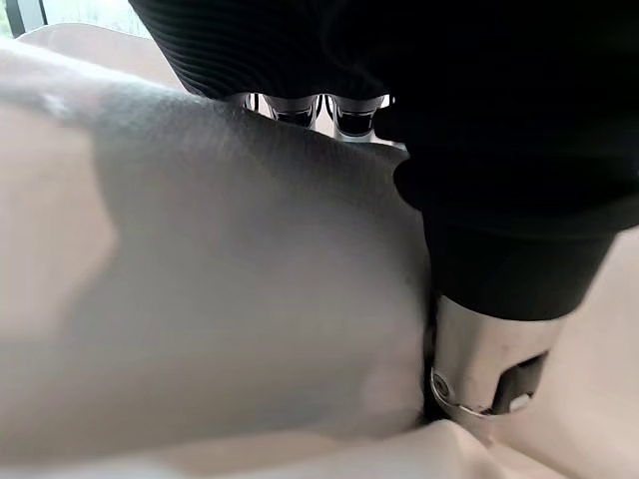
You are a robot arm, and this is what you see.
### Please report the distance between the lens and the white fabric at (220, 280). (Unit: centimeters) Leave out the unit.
8.3

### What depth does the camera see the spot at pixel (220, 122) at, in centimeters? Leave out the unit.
9.6

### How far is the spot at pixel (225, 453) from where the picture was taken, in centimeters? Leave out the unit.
8.4

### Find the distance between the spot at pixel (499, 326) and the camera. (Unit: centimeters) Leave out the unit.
7.8

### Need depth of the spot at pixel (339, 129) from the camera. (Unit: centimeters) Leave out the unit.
13.7

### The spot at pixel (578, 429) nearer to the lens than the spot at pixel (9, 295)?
no

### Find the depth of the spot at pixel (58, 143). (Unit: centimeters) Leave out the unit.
8.6

